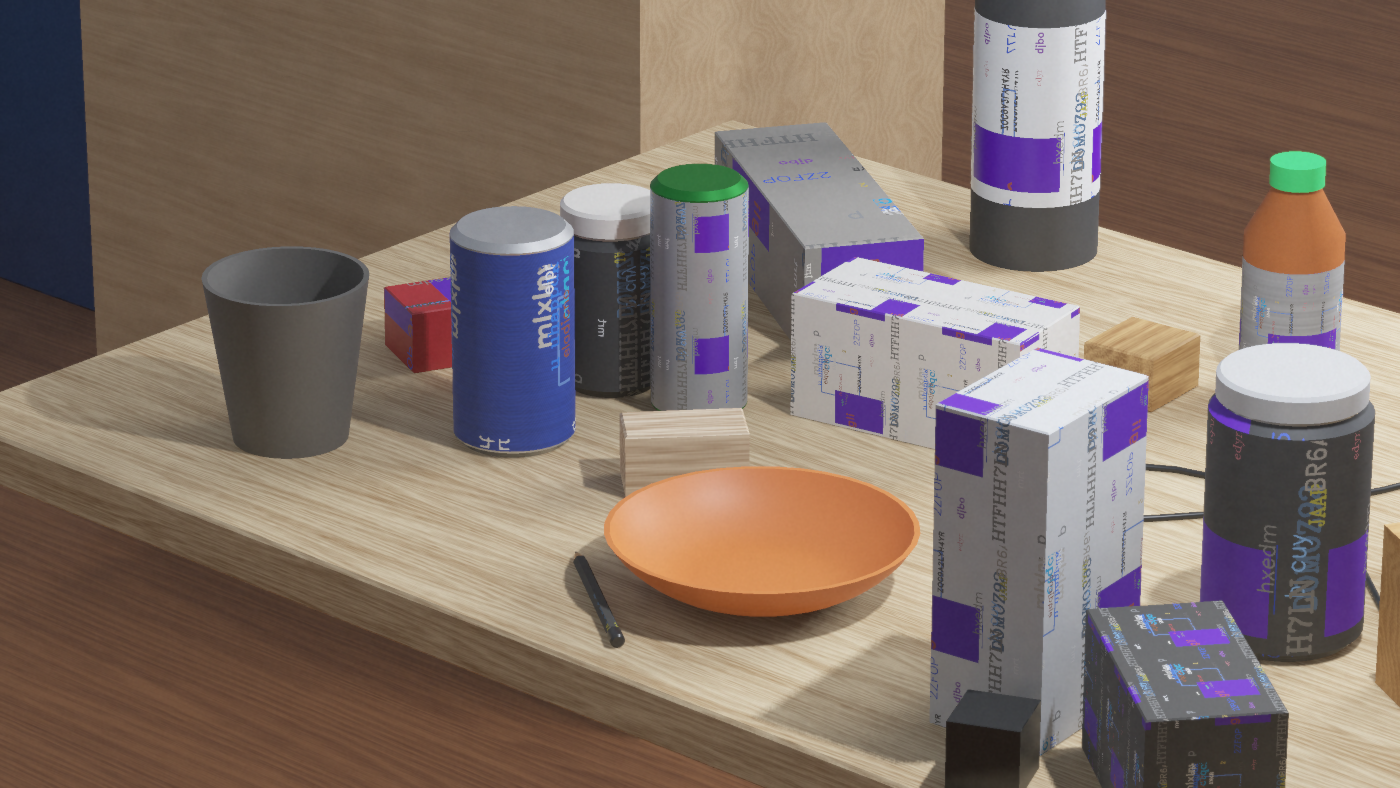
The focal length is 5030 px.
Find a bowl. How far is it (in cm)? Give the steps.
Pixel: (761, 538)
Opposite edges: (607, 541), (917, 541)
Size in pixels = 917 − 607 = 310 px
True size ≈ 15.6 cm
Depth = focal length × true size / size in pixels = 5030 × 15.6 / 310 = 253.1 cm
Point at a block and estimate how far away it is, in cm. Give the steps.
Pixel: (680, 444)
Opposite edges: (620, 454), (749, 449)
Size in pixels = √((749 − 620)² + (454 − 449)²) = 129 px
True size ≈ 6.8 cm
Depth = focal length × true size / size in pixels = 5030 × 6.8 / 129 = 265.1 cm
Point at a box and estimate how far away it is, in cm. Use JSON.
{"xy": [1178, 701], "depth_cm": 224.9}
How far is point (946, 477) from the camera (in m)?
2.341
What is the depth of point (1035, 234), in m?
2.944
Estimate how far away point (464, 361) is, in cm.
268.1
